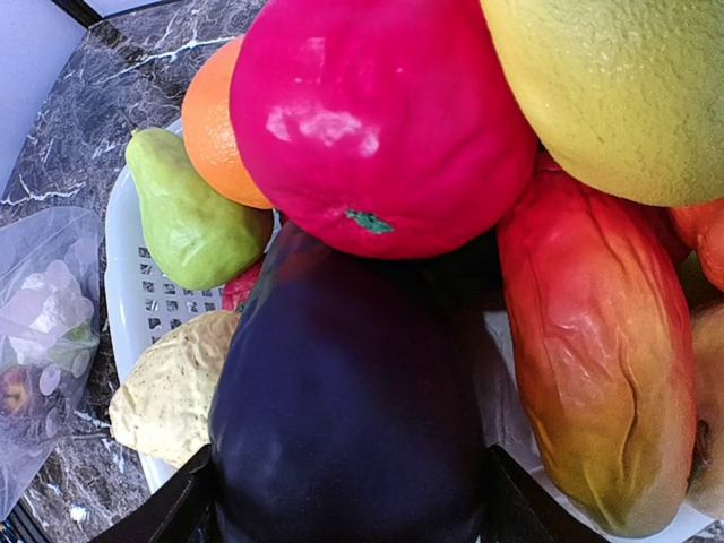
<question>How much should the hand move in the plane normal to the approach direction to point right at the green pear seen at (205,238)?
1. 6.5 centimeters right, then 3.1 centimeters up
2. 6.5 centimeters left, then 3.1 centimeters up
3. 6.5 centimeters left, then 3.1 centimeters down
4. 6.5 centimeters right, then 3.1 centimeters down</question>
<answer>2.</answer>
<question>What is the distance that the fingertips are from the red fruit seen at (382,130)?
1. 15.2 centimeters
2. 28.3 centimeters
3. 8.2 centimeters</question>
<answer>3.</answer>
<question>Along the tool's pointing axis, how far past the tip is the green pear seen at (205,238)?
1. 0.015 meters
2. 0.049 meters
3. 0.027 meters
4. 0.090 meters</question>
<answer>4.</answer>
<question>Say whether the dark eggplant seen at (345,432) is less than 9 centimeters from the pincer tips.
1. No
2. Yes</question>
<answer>2.</answer>
